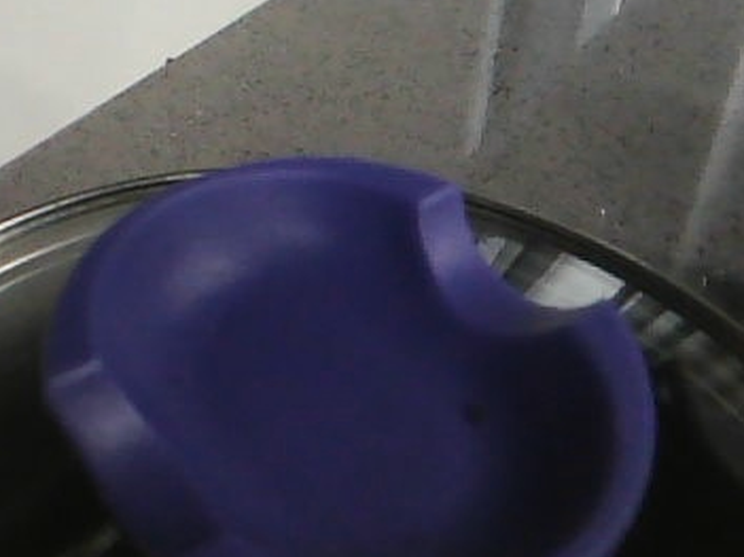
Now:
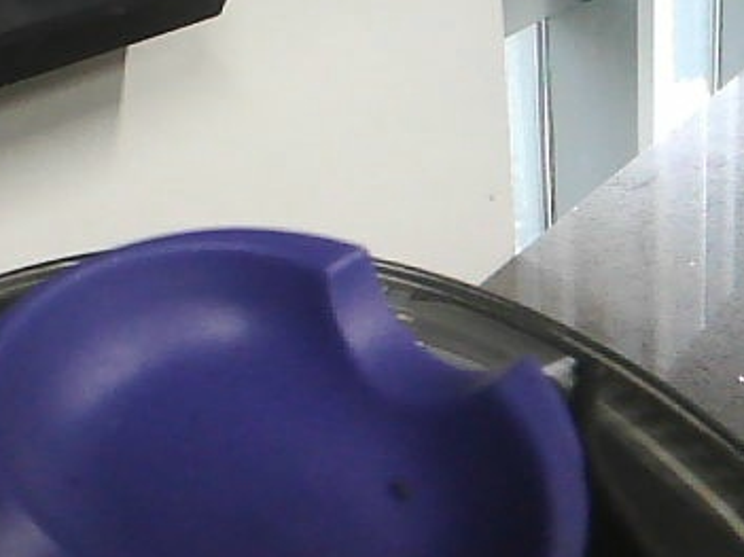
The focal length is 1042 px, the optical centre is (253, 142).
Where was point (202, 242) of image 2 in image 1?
moved
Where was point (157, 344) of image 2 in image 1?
moved
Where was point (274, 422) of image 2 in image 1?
moved
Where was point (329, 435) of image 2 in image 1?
moved
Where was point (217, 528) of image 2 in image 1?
moved
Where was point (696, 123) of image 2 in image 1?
out of view
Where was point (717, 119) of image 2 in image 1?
out of view
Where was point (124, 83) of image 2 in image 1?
out of view
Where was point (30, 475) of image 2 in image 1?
on the gripper
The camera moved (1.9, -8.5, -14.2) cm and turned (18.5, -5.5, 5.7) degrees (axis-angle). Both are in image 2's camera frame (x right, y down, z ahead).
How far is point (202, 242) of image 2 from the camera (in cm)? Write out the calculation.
Same point in image 1: it moved, so can't triangulate
Estimated depth ≈ 12.1 cm
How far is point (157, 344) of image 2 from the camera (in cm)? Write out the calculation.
Same point in image 1: it moved, so can't triangulate
Estimated depth ≈ 11.6 cm
